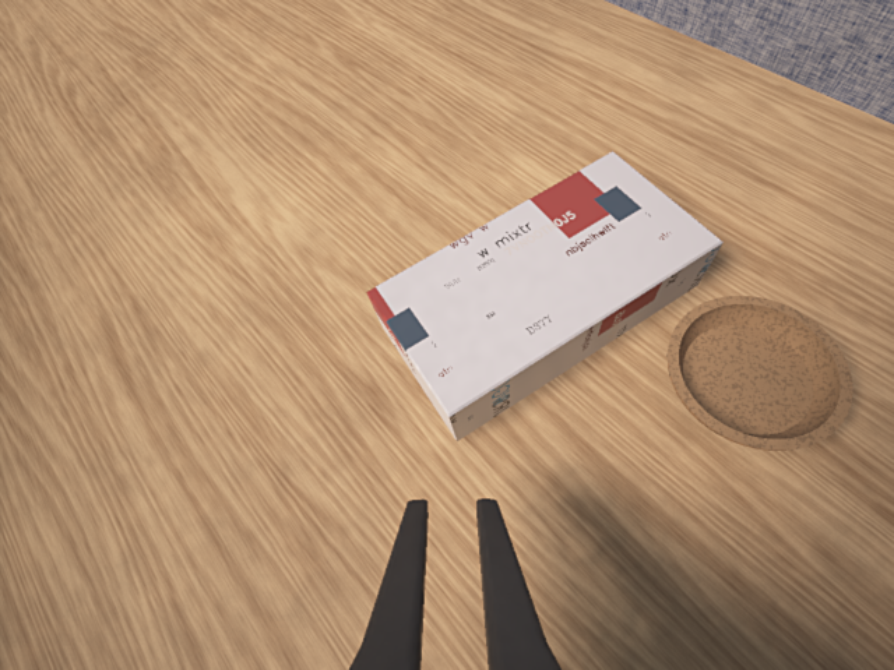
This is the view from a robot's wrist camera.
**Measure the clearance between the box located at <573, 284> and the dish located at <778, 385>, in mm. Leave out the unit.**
10

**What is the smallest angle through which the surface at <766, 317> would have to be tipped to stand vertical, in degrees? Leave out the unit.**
24

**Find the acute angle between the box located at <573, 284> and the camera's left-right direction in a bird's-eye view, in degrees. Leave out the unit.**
32

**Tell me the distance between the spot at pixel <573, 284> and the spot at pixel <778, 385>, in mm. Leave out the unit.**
86

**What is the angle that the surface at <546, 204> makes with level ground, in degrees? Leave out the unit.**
0

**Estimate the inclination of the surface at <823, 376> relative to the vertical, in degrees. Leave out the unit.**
28

